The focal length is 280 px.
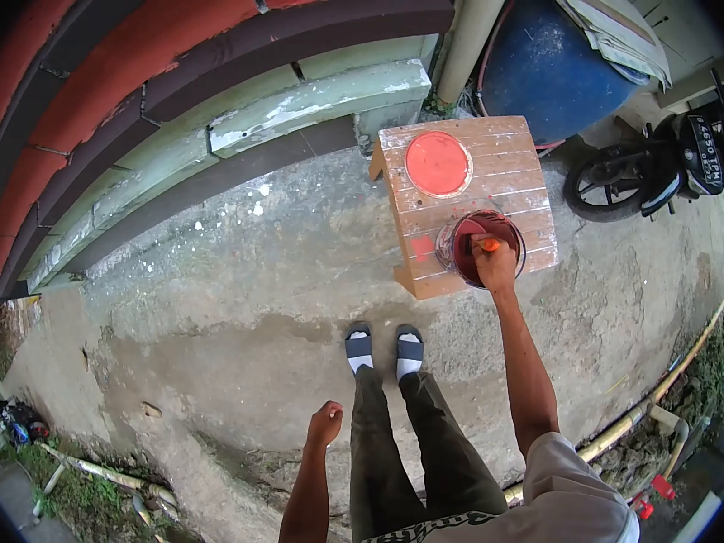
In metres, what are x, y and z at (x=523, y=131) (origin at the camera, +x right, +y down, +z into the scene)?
(0.463, -0.400, 0.622)

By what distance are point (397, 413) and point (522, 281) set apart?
830mm

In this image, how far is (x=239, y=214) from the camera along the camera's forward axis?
3.717 feet

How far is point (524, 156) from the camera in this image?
2.095ft

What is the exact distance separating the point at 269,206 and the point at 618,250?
5.968 ft

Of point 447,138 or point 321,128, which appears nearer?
point 447,138

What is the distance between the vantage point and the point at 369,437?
660 millimetres

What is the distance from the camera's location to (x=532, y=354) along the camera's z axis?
0.378 metres

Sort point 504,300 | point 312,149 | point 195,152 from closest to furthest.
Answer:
point 504,300 < point 195,152 < point 312,149

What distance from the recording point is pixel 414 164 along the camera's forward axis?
65.1cm

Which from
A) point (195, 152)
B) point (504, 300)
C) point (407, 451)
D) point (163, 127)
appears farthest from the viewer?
point (407, 451)

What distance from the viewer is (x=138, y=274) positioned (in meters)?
1.175

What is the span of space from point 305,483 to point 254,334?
0.876 metres

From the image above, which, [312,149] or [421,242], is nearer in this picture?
[421,242]

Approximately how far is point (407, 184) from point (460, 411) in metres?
1.069

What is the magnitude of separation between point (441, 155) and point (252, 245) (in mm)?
863

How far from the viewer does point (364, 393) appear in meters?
0.887

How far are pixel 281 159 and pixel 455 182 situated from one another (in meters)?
0.684

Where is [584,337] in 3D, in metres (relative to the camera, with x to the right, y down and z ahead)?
(1.192, 0.352, 1.102)

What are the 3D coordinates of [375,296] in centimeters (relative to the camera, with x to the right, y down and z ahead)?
(5.7, 10.2, 115.2)

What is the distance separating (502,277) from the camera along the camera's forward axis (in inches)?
17.82

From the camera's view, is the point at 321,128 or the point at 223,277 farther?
the point at 223,277

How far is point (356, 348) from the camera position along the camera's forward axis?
113.7cm
